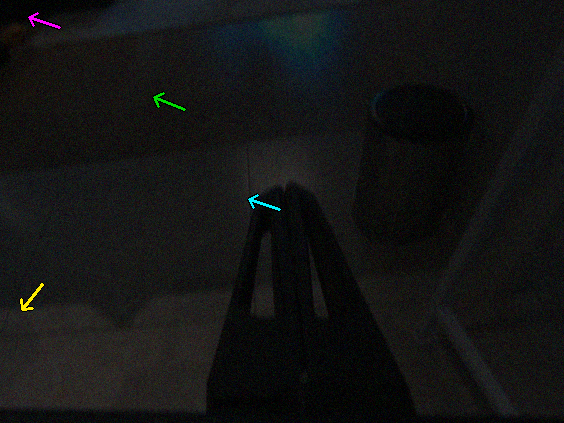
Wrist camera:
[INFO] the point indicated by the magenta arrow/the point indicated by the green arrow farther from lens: The point indicated by the magenta arrow.
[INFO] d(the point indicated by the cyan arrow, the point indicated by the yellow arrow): 0.63 m.
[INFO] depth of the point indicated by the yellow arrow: 0.86 m.
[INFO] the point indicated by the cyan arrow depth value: 1.05 m.
